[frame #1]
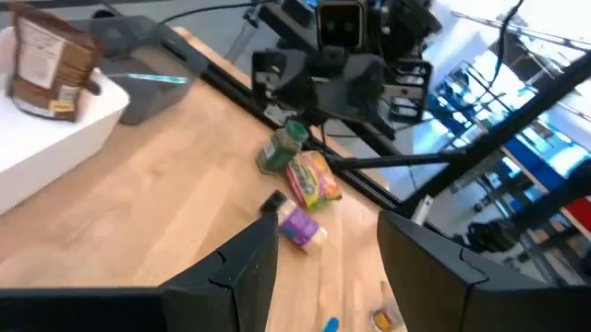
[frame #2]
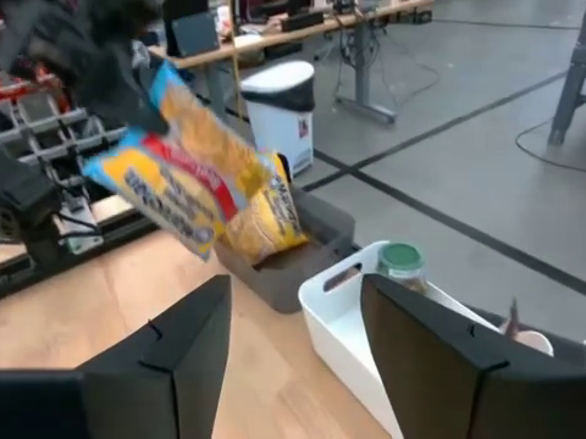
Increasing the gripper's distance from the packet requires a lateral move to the right.
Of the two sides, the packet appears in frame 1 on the left.
